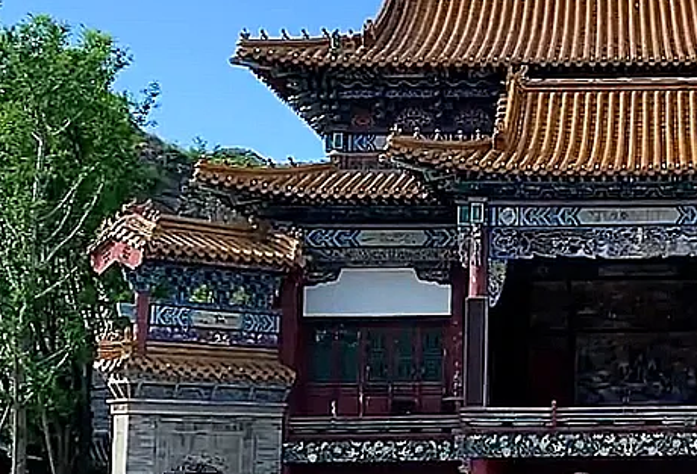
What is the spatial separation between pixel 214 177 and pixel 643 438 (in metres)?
7.55

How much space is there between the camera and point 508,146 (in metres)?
22.9

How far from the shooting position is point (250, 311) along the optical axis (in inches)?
911

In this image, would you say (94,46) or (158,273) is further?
(94,46)

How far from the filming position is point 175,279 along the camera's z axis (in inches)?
891

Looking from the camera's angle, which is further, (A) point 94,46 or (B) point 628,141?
(A) point 94,46

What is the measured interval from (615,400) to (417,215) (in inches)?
185

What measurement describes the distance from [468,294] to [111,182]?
893cm

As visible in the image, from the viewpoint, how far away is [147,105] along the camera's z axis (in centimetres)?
3139

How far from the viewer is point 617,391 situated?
81.7 feet

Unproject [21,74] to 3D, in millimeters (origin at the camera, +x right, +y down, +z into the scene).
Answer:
(-5786, -2890, 27191)

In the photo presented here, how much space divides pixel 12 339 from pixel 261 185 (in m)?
4.56

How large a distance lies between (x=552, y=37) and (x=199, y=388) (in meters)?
9.88

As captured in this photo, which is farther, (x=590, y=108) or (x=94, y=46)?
(x=94, y=46)

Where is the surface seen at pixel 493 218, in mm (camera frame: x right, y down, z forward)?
(2173, -272, 22476)

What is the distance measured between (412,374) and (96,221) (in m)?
8.42

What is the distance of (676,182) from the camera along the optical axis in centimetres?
2160

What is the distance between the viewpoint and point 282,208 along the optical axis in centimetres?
2369

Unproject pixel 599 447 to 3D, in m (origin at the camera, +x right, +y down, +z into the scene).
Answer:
(3.59, 3.02, 21.40)

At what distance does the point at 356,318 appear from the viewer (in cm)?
2369

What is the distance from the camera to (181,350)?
73.3 feet
